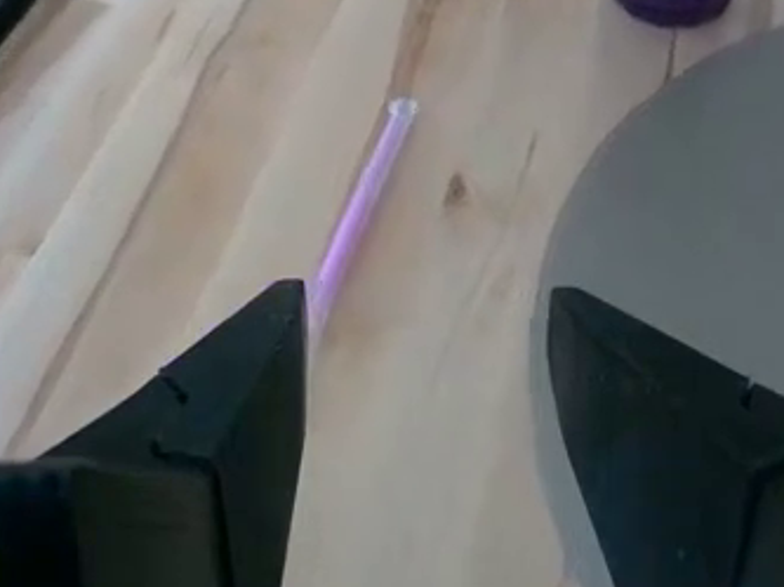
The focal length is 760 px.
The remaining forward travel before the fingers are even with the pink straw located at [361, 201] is 222 mm.
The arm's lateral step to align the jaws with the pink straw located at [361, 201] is 14 mm to the left.
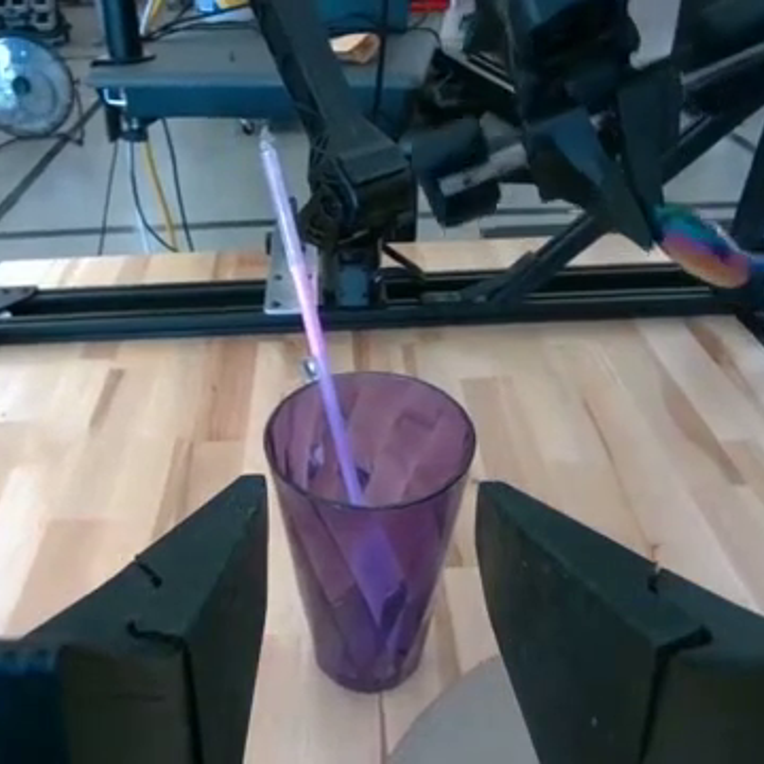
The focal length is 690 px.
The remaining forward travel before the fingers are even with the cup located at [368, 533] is 140 mm.
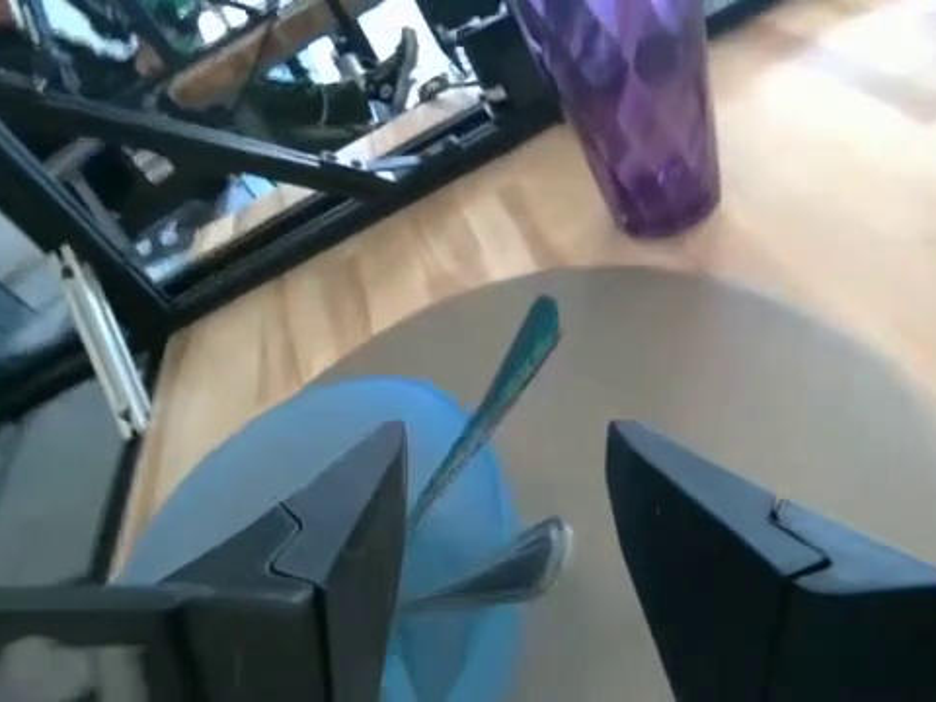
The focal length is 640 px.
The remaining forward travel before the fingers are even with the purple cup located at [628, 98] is 229 mm.
